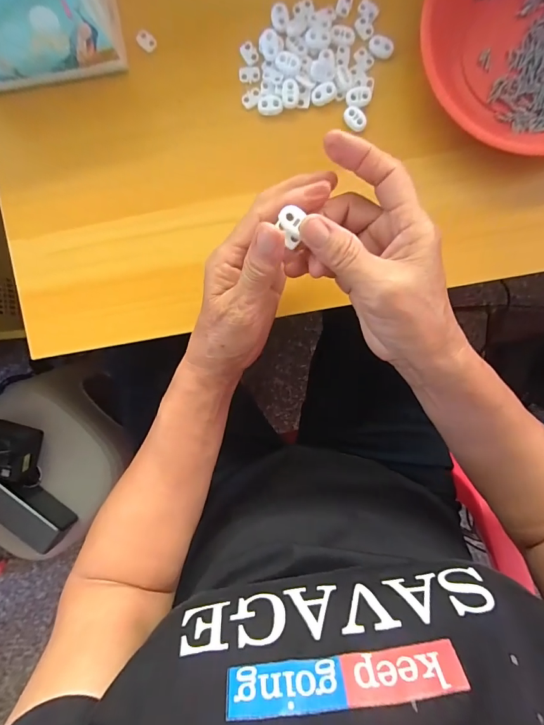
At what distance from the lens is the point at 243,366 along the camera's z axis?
11.53 inches

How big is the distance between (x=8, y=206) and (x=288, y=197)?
0.899ft

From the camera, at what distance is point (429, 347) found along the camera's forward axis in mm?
228

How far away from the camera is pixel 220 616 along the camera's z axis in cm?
20.6

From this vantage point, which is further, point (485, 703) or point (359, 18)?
point (359, 18)

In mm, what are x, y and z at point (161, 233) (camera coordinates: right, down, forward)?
(-101, -118, 332)

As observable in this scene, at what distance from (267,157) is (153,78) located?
12.3 cm

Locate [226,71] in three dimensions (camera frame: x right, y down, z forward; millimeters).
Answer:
(-41, -261, 327)

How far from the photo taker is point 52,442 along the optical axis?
61.0 cm

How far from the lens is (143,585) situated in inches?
11.66

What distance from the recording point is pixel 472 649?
0.174 metres

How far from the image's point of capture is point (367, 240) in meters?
0.248

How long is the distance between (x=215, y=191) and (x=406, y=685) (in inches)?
14.43

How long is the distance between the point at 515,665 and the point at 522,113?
0.406 m

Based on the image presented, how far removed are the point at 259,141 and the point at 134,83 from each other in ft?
0.400

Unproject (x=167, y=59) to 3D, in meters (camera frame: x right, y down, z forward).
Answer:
(-0.094, -0.272, 0.328)

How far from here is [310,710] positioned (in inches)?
6.51

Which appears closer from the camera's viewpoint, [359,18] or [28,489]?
[359,18]

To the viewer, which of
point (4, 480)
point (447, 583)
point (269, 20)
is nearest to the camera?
point (447, 583)

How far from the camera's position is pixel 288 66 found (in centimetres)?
31.5

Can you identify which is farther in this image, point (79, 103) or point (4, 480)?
point (4, 480)

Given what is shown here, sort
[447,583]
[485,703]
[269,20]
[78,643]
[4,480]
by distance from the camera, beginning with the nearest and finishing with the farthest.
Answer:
[485,703], [447,583], [78,643], [269,20], [4,480]

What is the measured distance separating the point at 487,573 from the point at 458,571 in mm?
15
